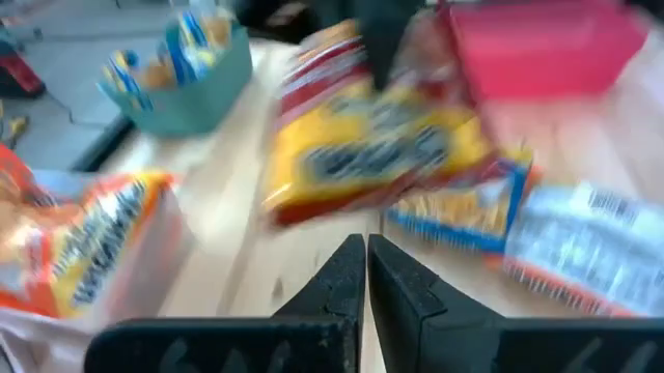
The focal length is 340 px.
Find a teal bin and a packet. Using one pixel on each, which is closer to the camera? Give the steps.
Teal bin: pixel (192, 107), depth ~ 40.3 cm
Packet: pixel (584, 254), depth ~ 22.6 cm
Compare the depths: 22.6 < 40.3
Answer: packet
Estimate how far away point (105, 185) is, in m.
0.280
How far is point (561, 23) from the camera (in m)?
0.435
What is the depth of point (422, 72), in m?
0.156
